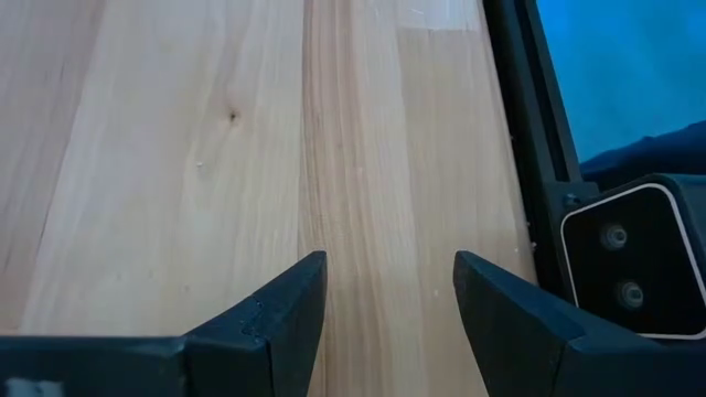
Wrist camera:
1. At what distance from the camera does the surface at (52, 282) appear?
12.7 cm.
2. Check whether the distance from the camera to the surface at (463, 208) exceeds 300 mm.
No.
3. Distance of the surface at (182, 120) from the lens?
15.4 cm.
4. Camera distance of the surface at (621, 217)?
11.0 cm.
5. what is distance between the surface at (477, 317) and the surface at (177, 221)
11.4 cm.
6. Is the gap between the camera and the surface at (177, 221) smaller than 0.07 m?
No.
